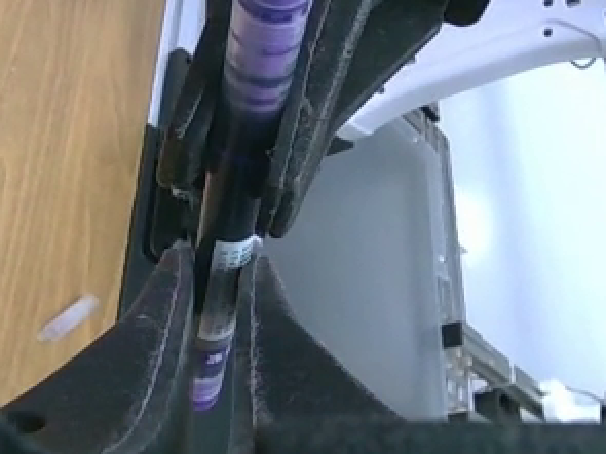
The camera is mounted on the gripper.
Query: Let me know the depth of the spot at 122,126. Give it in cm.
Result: I'd say 59.4 centimeters.
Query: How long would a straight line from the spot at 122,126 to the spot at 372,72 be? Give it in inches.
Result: I'd say 18.3 inches.
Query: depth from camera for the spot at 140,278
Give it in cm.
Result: 56.8 centimeters or so.
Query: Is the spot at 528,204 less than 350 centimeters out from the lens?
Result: yes
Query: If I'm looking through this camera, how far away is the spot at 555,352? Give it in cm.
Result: The spot at 555,352 sits about 231.8 centimeters away.
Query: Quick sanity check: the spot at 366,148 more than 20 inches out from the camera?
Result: yes
